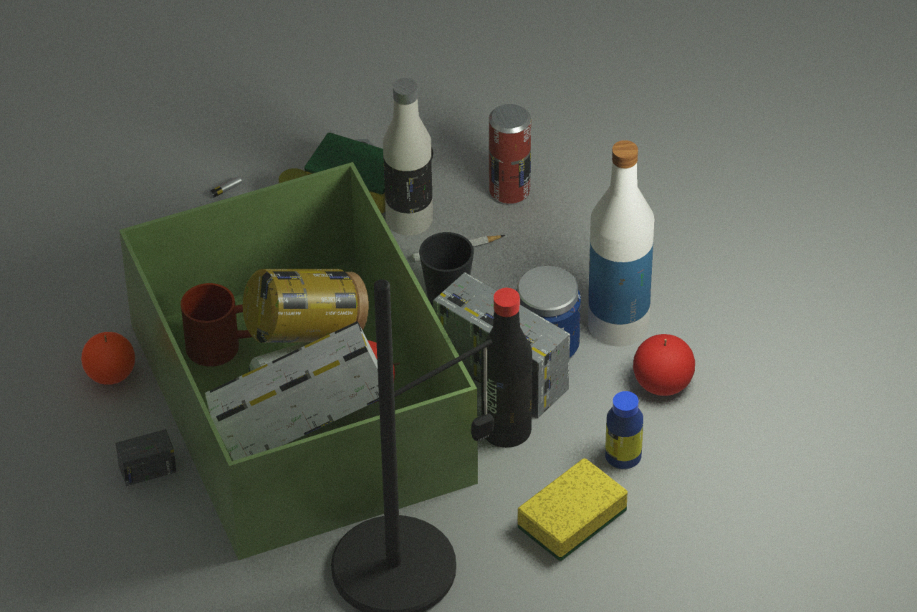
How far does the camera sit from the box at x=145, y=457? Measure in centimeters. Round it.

approx. 371 cm

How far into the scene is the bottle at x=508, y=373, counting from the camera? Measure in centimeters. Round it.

approx. 367 cm

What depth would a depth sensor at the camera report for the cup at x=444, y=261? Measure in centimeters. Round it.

approx. 391 cm

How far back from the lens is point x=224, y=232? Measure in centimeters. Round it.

approx. 385 cm

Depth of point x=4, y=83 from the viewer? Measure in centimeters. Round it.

approx. 421 cm

